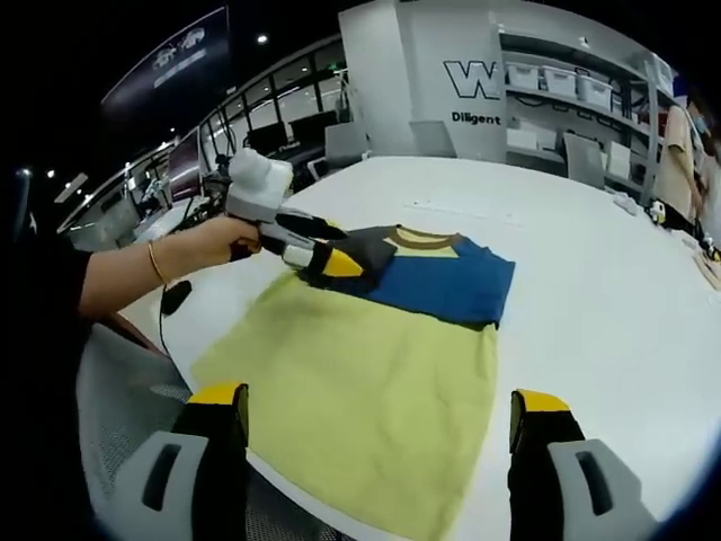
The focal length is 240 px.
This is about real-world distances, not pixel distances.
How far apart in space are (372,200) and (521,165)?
179.5 cm

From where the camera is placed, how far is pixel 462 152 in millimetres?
2240

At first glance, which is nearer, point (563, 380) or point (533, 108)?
point (563, 380)

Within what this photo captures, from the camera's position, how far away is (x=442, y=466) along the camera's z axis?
0.152 meters

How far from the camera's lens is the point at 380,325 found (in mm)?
288

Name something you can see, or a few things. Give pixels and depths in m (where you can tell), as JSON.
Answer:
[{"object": "yellow-green T-shirt", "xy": [361, 379], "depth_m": 0.235}, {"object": "white table", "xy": [587, 293]}]

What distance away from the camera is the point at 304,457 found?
0.564ft

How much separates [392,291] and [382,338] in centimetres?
7.9

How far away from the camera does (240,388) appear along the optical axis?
0.090 m

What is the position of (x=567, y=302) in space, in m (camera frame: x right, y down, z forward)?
(0.278, 0.029, 0.258)

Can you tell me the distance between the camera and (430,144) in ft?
5.902

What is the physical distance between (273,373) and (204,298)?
0.909 feet

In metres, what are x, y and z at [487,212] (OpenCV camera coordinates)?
(0.261, -0.161, 0.487)

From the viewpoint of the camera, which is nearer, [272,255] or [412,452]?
[412,452]

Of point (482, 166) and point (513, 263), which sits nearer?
point (513, 263)

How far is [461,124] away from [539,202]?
2192 mm

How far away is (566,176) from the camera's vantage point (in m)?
1.399

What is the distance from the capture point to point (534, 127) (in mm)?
1433
